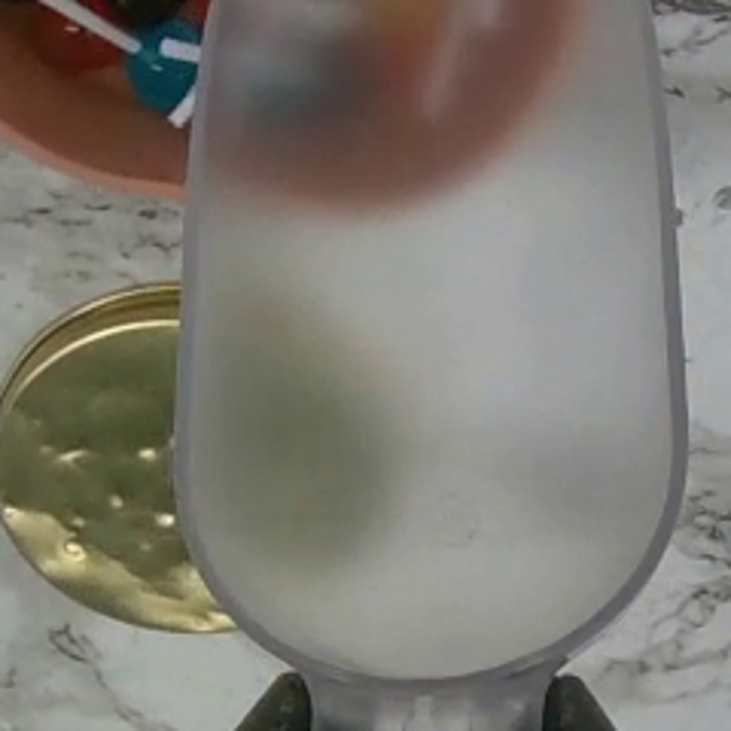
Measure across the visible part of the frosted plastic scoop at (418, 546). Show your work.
Real span ≈ 5.1 cm
Edge pixels: (193, 546), (662, 546)
Span in pixels = 662 − 193 = 469 px
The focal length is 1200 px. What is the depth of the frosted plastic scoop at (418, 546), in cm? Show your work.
Depth = focal length × real span ÷ span in pixels = 1200 × 5.1 ÷ 469 = 13.0 cm
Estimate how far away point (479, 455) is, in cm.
12.7
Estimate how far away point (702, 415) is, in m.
0.28
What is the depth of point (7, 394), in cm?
24.2
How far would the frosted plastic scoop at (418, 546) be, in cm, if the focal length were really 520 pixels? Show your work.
Depth = focal length × real span ÷ span in pixels = 520 × 5.1 ÷ 469 = 5.7 cm
